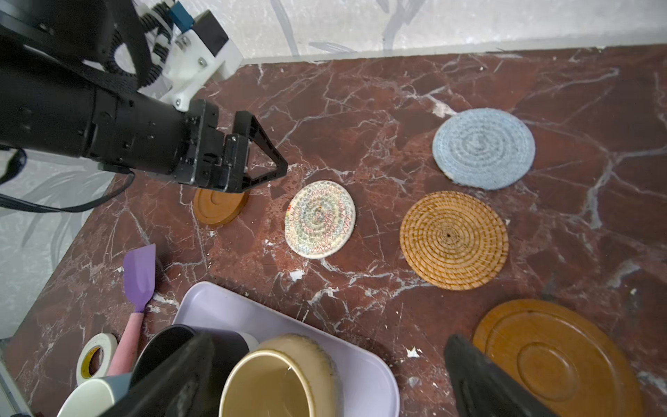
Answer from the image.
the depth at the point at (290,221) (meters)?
About 0.340 m
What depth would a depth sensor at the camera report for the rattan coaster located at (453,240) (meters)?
About 0.261 m
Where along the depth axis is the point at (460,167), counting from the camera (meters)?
About 0.288 m
